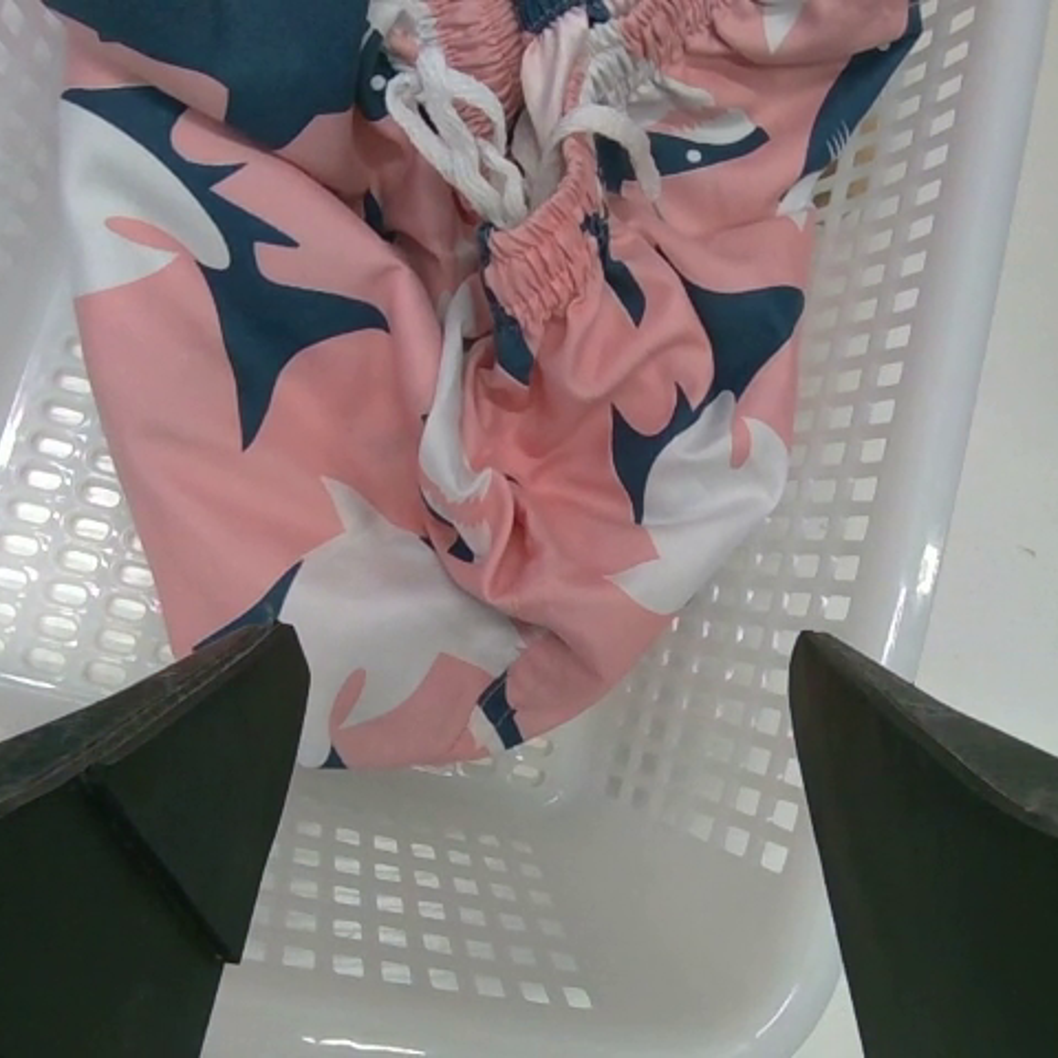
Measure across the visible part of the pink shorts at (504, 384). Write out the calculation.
Real size ~ 17.7 cm
Endpoints: (91, 384), (796, 384)
Size in the image = 796 - 91 = 705 px
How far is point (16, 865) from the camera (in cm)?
7.6
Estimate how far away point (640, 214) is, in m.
0.260
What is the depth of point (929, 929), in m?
0.089
